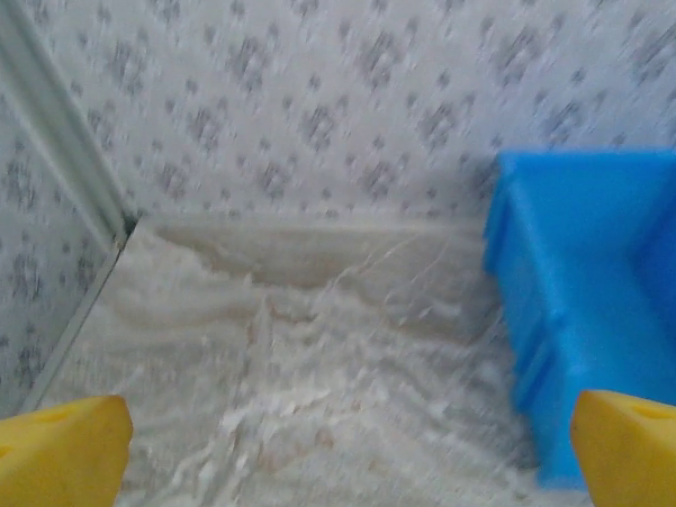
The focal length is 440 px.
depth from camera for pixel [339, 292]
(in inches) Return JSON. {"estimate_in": 16.5}
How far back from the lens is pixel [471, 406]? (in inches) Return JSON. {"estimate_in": 13.2}
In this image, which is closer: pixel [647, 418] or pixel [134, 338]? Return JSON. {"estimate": "pixel [647, 418]"}
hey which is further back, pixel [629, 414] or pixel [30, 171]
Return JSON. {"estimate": "pixel [30, 171]"}
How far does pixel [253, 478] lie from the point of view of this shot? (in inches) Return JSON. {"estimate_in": 12.2}
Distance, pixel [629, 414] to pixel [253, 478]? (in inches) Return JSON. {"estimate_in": 11.4}
